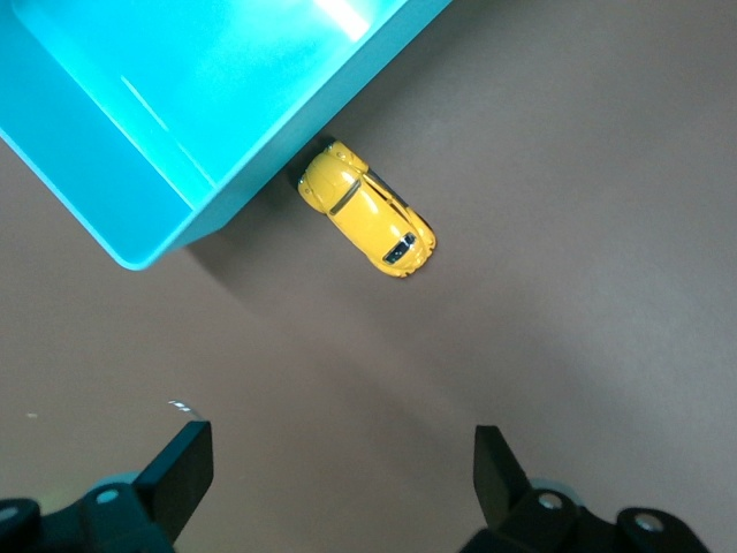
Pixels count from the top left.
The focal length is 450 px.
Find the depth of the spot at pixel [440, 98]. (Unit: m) 0.306 m
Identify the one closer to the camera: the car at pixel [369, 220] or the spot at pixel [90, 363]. the car at pixel [369, 220]
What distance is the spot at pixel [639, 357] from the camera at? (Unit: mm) 329 mm
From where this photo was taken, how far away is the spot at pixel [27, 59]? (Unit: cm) 30.3 cm
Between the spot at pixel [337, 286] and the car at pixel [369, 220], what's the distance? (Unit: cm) 6.8 cm
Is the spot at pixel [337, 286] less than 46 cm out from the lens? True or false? true
